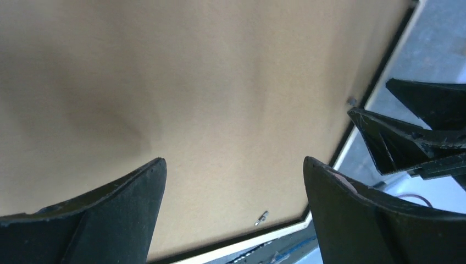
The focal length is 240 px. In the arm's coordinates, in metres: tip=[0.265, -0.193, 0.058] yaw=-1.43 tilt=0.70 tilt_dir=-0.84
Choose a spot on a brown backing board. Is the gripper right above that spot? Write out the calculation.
Brown backing board: pixel (209, 84)
Spot straight below the gripper: (201, 134)
Error right in the image ≈ 0.009 m
Error up in the image ≈ 0.037 m
Image right, in the arm's axes = (cos(yaw), sin(yaw)) = (cos(-1.43), sin(-1.43)) = (0.140, -0.990)
Image up, in the arm's axes = (-sin(yaw), cos(yaw)) = (0.990, 0.140)
Move = error right * image right + error up * image up = 0.009 * (0.140, -0.990) + 0.037 * (0.990, 0.140) = (0.038, -0.004) m
New position = tip + move = (0.265, -0.193) + (0.038, -0.004) = (0.303, -0.197) m
Distance to move = sqrt(0.038^2 + (-0.004)^2) = 0.038 m
Lined up (within 0.02 m)? 0.038 >= 0.02, so no
